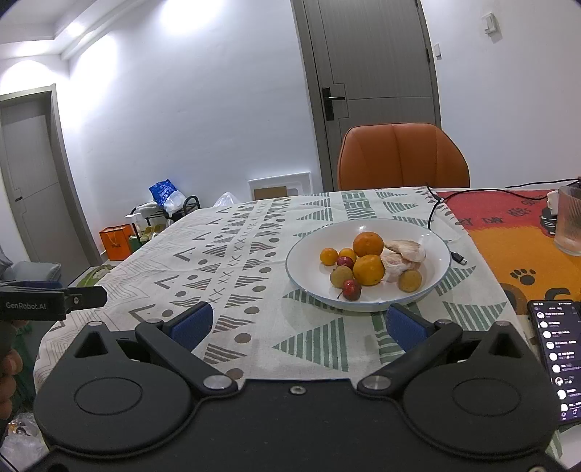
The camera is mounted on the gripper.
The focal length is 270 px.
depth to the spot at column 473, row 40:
0.8 metres
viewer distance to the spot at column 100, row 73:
1.7 metres
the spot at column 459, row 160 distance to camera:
0.8 metres
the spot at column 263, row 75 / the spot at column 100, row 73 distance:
1.7 metres
